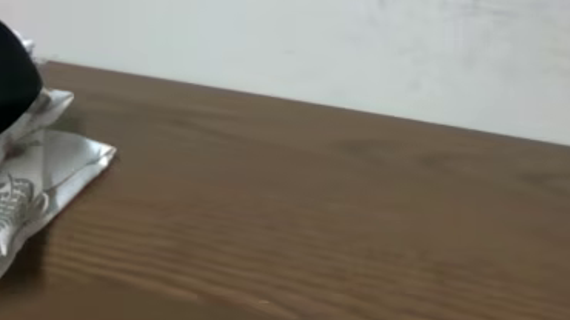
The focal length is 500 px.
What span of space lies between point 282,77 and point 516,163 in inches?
11.44

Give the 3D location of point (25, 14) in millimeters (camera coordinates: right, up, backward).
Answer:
(-316, 179, -665)

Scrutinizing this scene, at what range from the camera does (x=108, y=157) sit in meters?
0.482

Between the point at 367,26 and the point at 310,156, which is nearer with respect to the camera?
the point at 310,156

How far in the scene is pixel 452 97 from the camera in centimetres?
57.6

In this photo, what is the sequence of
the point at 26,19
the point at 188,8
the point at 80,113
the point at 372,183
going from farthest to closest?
the point at 26,19 → the point at 188,8 → the point at 80,113 → the point at 372,183

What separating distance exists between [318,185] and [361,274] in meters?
0.121

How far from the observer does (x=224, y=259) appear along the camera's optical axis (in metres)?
0.367

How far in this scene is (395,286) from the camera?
348 millimetres

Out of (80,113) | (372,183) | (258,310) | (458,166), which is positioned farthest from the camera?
(80,113)

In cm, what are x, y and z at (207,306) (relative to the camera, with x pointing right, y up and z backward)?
(-4.9, -9.5, -32.7)

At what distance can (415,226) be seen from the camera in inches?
16.21

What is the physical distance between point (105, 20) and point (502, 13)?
465 mm

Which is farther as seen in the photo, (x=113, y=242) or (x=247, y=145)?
(x=247, y=145)

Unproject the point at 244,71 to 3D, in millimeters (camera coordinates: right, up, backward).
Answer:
(-47, 107, -626)

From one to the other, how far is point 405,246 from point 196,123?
0.274 meters

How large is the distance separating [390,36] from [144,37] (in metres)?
0.299

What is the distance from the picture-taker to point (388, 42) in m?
0.564

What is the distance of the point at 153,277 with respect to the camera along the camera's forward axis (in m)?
0.348

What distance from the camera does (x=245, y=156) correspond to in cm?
50.0

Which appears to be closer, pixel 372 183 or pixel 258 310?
pixel 258 310

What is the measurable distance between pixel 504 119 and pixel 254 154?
0.991 ft

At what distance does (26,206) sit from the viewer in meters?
0.364
